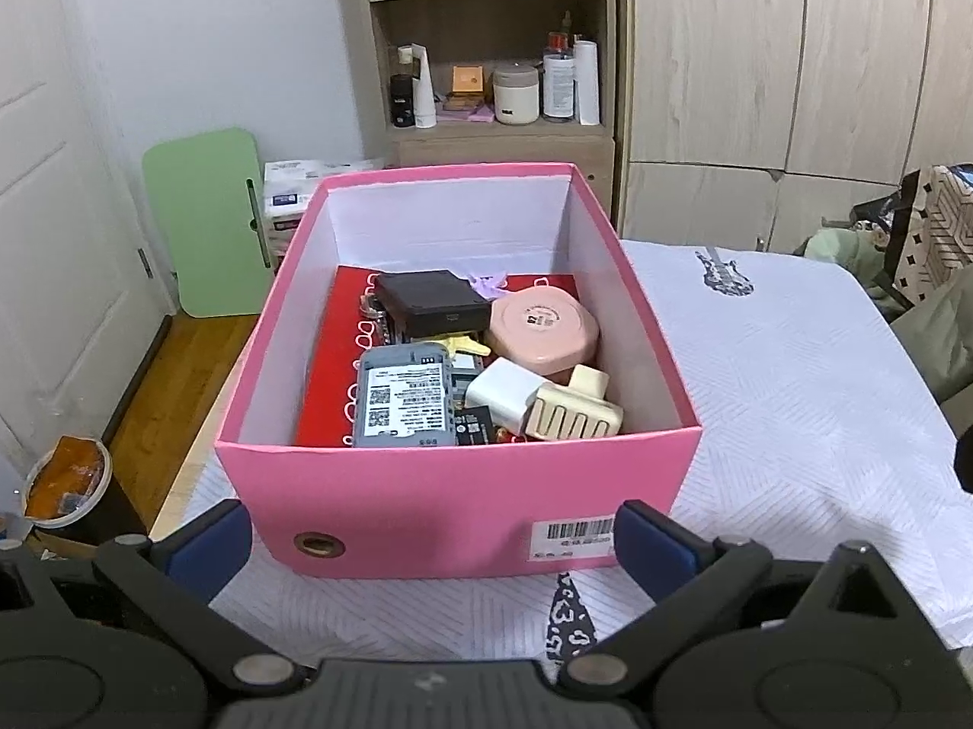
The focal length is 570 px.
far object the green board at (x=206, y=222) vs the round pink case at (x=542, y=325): the green board
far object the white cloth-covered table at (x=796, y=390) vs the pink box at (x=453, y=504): the white cloth-covered table
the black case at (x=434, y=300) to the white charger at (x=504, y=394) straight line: 8.3 cm
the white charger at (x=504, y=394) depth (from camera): 35.1 cm
